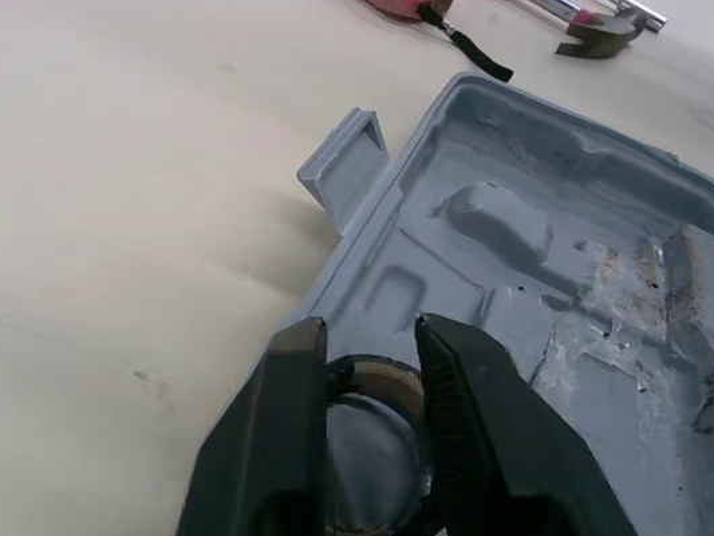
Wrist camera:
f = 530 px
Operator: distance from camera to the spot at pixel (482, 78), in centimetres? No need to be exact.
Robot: 20
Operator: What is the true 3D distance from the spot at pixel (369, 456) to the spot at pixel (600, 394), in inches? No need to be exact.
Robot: 3
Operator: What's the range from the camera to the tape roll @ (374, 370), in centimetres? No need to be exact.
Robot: 11
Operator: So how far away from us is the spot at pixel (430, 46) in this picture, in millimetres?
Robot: 277
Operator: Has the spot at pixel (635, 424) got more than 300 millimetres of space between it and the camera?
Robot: nope
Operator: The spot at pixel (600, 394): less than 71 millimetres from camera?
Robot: nope
